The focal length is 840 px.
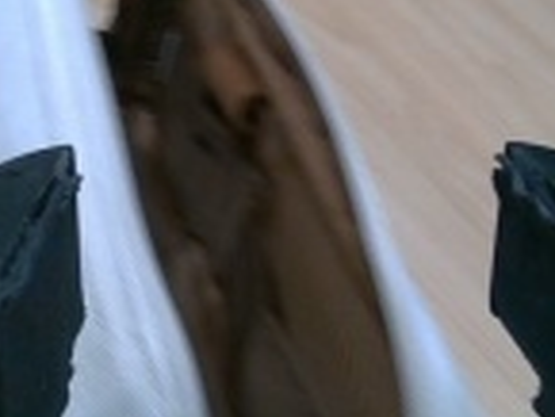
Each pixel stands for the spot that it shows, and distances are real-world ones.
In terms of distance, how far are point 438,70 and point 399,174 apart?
0.253 feet

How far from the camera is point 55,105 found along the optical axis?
186 mm

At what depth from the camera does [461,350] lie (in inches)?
11.88

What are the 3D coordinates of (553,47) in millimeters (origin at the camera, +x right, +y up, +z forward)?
(142, 84, 436)

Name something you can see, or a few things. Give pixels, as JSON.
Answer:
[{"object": "pouch", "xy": [254, 319]}]

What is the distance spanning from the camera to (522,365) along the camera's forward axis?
0.303 metres

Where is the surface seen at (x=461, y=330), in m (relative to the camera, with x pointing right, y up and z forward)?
(0.065, -0.043, 0.307)

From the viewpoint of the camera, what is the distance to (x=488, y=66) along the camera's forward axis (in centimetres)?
41.2

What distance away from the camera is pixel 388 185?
34.4cm

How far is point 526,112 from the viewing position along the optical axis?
0.396 meters

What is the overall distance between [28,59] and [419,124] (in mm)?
217

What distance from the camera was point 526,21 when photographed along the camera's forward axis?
0.446 m

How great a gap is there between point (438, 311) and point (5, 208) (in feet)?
0.804

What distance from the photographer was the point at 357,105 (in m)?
0.372
